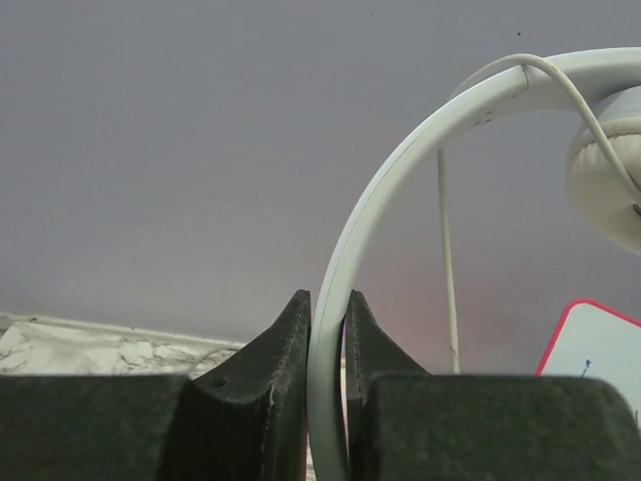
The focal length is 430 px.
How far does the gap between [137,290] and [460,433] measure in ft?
2.080

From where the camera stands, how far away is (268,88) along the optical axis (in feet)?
1.431

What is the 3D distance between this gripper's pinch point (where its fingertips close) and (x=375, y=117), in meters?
0.338

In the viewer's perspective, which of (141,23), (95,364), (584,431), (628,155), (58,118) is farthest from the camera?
(95,364)

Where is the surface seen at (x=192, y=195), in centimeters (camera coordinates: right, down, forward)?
(-14.7, -5.2, 51.6)

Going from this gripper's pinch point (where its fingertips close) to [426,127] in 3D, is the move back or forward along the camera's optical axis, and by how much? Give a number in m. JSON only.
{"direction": "back", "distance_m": 0.029}

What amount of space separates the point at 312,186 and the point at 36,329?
1.414 ft

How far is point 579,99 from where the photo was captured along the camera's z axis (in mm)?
114

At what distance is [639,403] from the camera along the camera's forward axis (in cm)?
47.5

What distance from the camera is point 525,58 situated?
0.117 m

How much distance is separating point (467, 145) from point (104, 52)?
1.218 feet

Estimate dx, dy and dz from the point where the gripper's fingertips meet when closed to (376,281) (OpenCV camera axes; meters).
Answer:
(0.072, 0.034, 0.435)

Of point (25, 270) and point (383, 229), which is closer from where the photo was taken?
point (383, 229)

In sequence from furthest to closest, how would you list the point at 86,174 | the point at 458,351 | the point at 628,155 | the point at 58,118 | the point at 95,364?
1. the point at 458,351
2. the point at 95,364
3. the point at 86,174
4. the point at 58,118
5. the point at 628,155

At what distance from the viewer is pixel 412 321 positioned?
2.056 ft

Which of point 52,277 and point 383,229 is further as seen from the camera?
point 52,277

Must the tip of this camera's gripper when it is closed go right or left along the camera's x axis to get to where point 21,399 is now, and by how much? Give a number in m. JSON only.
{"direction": "left", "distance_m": 0.026}

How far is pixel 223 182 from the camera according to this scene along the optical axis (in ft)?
1.655

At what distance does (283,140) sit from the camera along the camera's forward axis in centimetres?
47.0

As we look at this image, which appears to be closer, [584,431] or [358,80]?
[584,431]

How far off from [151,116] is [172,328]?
321 millimetres

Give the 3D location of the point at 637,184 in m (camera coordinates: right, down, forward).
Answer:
(0.092, -0.016, 0.119)

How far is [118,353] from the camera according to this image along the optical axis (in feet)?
1.981

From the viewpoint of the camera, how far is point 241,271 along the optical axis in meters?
0.583

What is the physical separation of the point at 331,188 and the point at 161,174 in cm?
19.1

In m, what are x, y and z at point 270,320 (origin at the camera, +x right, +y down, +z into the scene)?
(-0.071, 0.116, 0.637)

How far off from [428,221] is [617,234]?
14.74 inches
